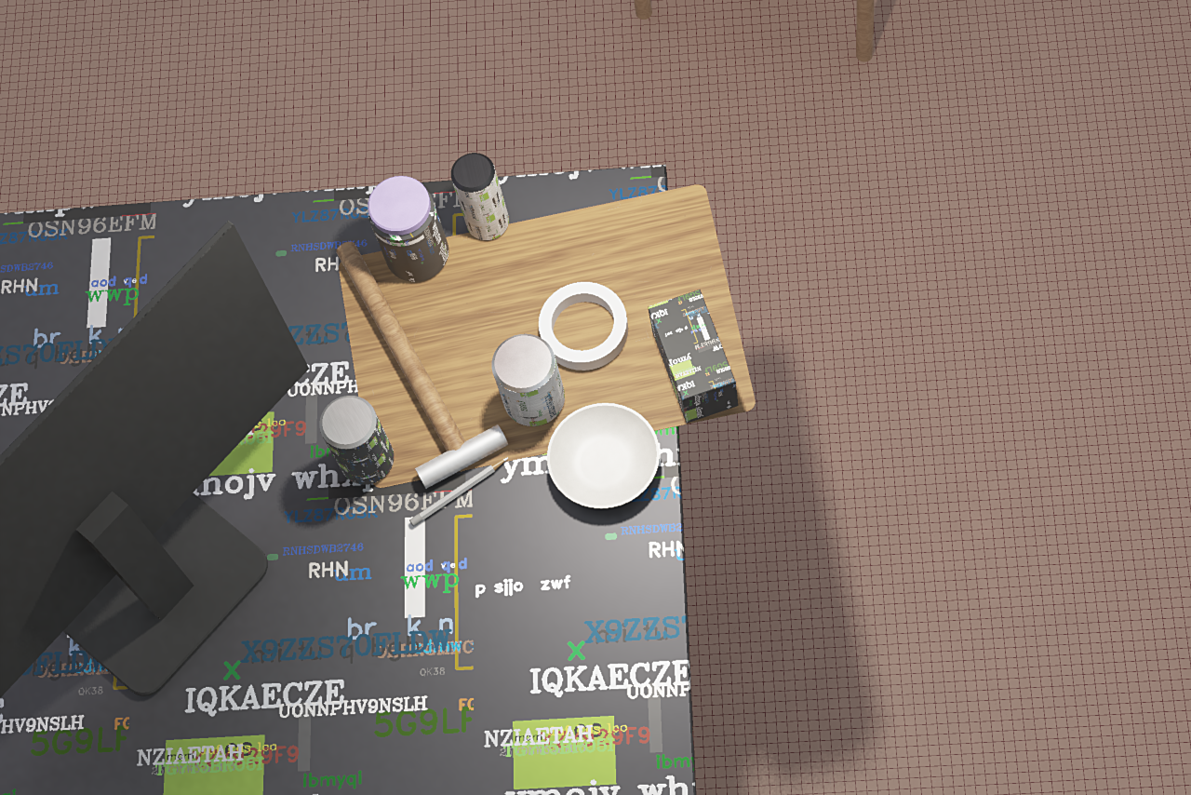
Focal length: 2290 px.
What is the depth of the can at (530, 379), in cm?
265.3
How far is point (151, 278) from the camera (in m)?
2.851
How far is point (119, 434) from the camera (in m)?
2.378
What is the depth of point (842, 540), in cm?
346.6
